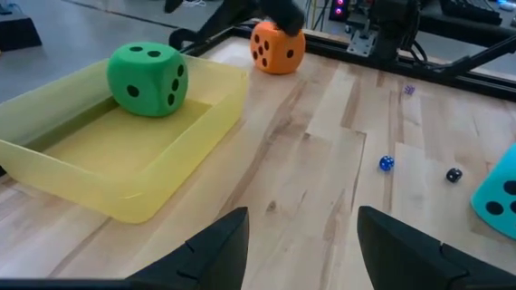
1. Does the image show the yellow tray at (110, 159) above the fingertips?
Yes
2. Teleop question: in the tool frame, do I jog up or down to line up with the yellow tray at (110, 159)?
Down
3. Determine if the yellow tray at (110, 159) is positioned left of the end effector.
Yes
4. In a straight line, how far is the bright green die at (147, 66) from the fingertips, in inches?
13.4 in
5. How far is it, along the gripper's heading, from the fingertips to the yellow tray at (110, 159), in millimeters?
230 mm
